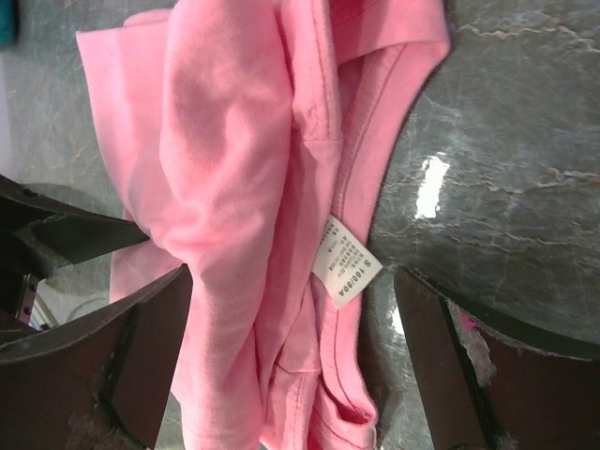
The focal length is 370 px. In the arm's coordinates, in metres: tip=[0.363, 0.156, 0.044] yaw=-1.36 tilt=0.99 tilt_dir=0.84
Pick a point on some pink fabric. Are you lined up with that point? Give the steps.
Pink fabric: pixel (248, 116)
Spot straight below the gripper: (337, 264)
Error right in the picture ≈ -0.017 m
Error up in the picture ≈ 0.065 m
Picture right, in the arm's axes = (cos(yaw), sin(yaw)) = (cos(-1.36), sin(-1.36)) = (0.209, -0.978)
Picture up, in the arm's axes = (-sin(yaw), cos(yaw)) = (0.978, 0.209)
Move = error right × picture right + error up × picture up = -0.017 × (0.209, -0.978) + 0.065 × (0.978, 0.209) = (0.060, 0.030) m
Target = tip + move = (0.363, 0.156) + (0.060, 0.030) = (0.423, 0.186) m
Distance to move = √(0.060² + 0.030²) = 0.067 m
Lined up (within 0.02 m)? 0.067 ≥ 0.02, so no
